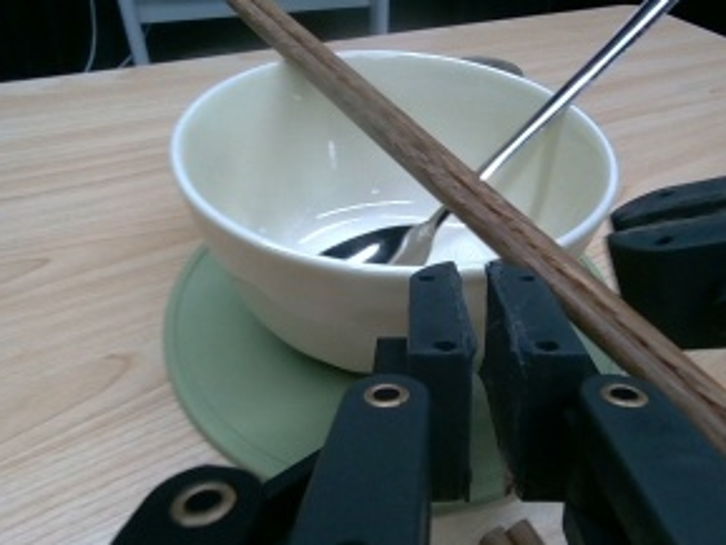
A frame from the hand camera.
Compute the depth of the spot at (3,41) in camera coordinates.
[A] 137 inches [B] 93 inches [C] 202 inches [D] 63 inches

D

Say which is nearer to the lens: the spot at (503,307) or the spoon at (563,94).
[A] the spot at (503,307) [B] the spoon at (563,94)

A

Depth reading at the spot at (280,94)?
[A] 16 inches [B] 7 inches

B

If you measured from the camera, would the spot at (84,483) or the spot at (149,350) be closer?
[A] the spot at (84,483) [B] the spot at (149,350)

A

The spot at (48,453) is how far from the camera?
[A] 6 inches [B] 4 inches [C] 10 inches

A

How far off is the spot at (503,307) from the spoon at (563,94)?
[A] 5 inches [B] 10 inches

A

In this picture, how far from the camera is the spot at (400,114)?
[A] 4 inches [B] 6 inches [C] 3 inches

B

